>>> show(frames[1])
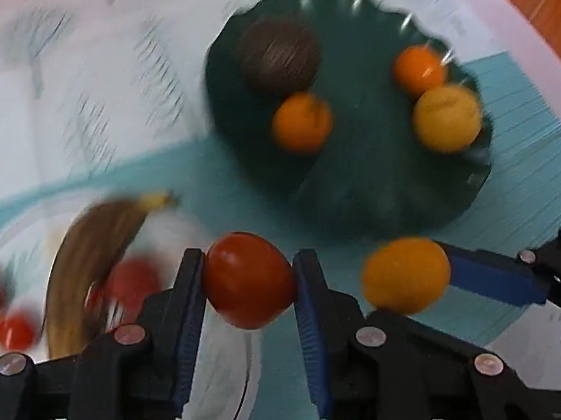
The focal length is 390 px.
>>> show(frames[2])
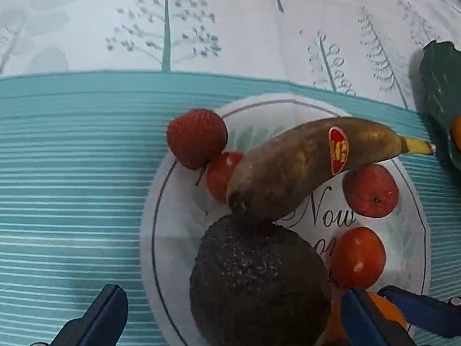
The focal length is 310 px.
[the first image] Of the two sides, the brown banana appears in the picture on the left.
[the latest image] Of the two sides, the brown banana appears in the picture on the right.
